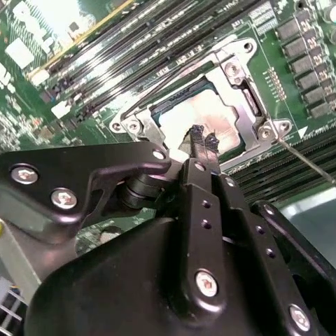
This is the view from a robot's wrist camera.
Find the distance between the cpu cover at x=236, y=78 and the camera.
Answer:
16.0 cm, roughly.
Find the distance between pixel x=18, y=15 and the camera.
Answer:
15.4 cm, roughly.
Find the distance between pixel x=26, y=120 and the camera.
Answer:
18.9 cm, roughly.
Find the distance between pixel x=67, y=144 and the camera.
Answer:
19.6 cm, roughly.
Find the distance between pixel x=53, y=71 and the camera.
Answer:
15.9 cm, roughly.
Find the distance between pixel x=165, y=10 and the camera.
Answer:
14.5 cm, roughly.
